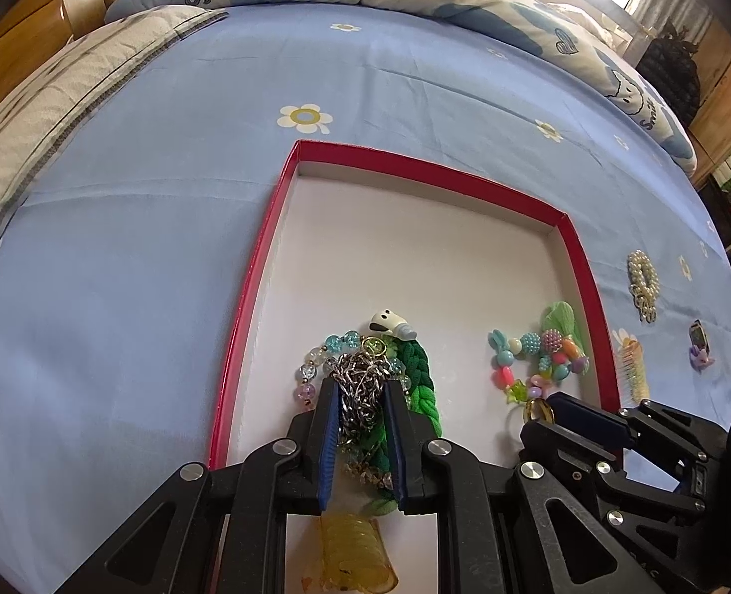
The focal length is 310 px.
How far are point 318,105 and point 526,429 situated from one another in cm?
29.0

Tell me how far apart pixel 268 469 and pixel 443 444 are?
0.159 feet

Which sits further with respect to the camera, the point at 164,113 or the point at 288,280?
the point at 164,113

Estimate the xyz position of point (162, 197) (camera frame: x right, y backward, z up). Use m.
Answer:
(-0.137, -0.168, 0.070)

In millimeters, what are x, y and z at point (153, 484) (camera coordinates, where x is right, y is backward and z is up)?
(-97, -96, -85)

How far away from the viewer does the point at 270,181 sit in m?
0.187

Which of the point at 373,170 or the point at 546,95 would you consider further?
the point at 546,95

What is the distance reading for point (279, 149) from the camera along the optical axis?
0.203 m

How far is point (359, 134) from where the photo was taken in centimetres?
22.7

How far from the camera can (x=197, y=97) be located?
0.734 ft

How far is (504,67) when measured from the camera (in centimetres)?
40.9

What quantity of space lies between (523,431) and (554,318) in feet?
0.246

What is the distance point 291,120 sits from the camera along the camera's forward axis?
22.2 cm

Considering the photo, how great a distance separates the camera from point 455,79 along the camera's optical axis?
32.1cm

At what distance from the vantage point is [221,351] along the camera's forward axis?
5.30 inches

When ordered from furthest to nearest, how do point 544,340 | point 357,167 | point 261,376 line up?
point 357,167, point 544,340, point 261,376

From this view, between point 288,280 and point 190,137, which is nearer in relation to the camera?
point 288,280

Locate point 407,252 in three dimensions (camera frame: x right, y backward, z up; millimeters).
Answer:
(25, -181, 27)

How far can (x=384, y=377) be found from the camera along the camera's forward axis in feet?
0.416

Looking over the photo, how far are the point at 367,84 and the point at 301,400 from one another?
0.307 m

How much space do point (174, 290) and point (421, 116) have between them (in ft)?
0.847

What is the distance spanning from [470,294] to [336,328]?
83mm

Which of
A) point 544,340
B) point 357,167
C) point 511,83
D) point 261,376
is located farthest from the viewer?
point 511,83
